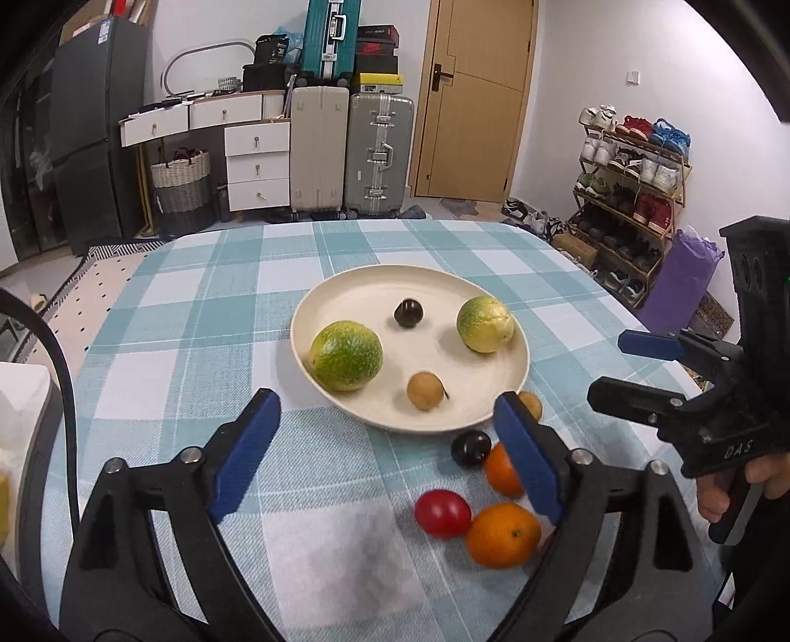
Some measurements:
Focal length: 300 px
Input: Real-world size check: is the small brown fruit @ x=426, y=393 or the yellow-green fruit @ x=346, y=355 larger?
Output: yellow-green fruit
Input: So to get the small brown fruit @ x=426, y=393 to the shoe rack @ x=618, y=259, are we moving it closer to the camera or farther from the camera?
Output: farther
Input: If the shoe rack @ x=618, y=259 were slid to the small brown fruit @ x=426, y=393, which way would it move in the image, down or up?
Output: down
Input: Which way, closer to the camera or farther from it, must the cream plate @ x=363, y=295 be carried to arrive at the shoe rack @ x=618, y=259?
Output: farther
